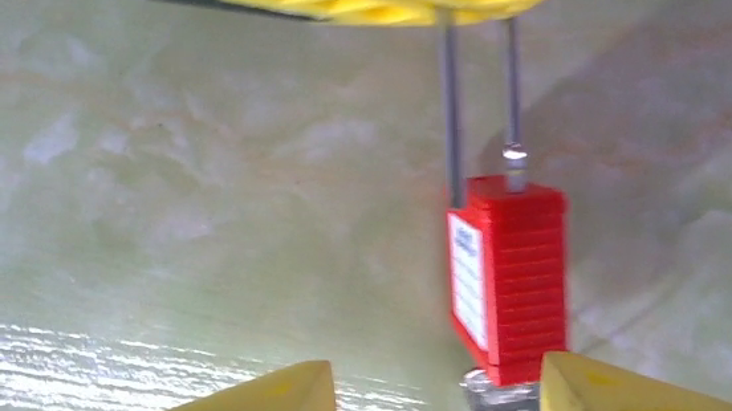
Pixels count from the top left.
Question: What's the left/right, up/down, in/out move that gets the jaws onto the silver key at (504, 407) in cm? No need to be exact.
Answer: right: 2, down: 6 and forward: 4

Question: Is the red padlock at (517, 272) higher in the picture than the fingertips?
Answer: yes

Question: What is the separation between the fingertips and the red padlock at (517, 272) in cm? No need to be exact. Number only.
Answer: 4

